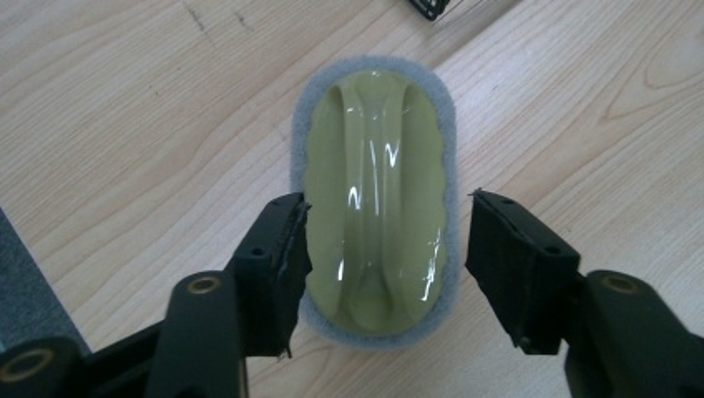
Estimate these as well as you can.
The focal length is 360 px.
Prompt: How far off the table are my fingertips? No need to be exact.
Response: The fingertips are 3 in off the table.

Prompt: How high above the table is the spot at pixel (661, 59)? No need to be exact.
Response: Measured up from the table, the spot at pixel (661, 59) is at 0 in.

